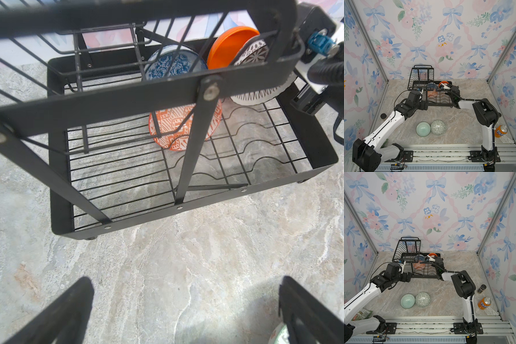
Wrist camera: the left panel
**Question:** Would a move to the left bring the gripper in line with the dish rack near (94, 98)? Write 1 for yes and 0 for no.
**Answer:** 1

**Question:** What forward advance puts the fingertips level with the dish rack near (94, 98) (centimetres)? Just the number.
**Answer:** 3

